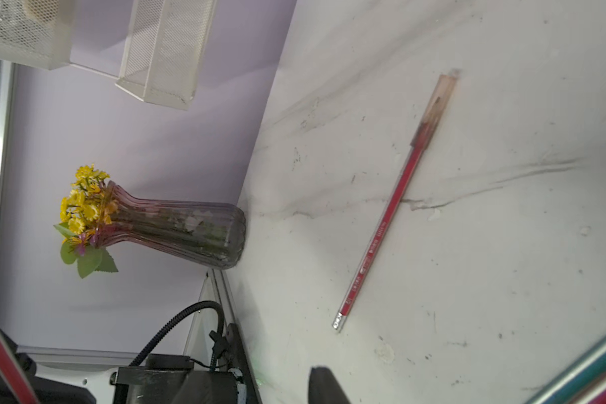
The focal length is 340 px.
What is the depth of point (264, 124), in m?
0.566
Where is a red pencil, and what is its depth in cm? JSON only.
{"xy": [448, 80], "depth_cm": 22.3}
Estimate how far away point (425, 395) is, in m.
0.200
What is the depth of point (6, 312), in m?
0.626
